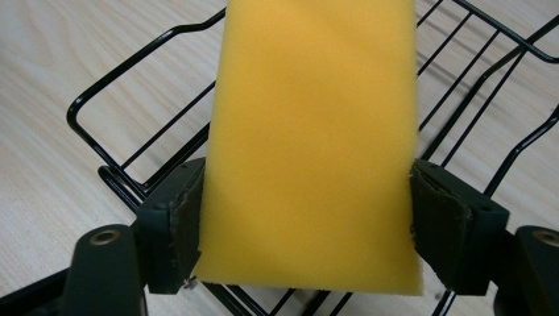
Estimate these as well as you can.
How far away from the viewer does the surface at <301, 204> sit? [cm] About 9.0 centimeters.
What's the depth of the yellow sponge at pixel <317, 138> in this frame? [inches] About 3.6 inches.
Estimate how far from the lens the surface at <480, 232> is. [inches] About 2.5 inches.
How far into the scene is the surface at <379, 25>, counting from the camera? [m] About 0.096 meters.
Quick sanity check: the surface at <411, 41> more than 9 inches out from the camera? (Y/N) N.
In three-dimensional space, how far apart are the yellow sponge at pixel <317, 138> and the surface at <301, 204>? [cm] About 2.2 centimeters.
